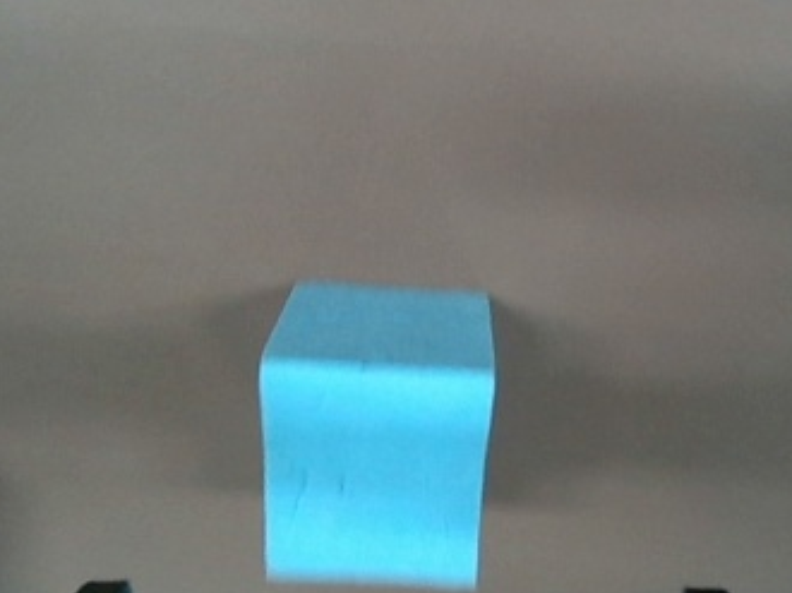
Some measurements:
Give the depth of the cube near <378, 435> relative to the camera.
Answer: 9.3 inches
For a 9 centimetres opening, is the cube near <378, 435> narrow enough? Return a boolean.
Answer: true
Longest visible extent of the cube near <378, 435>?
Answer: 3.3 inches
